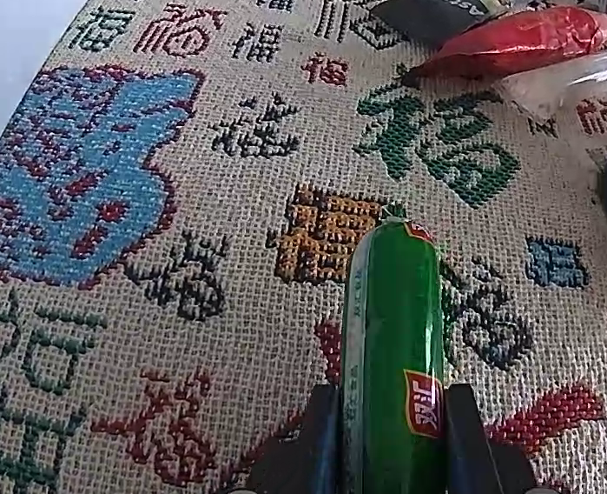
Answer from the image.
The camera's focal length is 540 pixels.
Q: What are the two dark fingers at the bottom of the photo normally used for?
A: They are normally used to grasp and hold objects.
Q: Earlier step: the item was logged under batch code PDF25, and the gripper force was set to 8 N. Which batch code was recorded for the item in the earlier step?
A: PDF25
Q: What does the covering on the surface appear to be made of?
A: Coarse woven fabric
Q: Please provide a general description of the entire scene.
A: A green, tube-shaped packaged item with red labels is positioned between two dark gripper fingers at the bottom of the view. Beneath it is a beige woven covering decorated with Chinese characters in several colours. Several other packages, including a red one and a clear or whitish one, lie near the upper right.
Q: From where this photo was taken, how far away is the point seen at (227,152)? Roughly is fine.
A: roughly 18cm
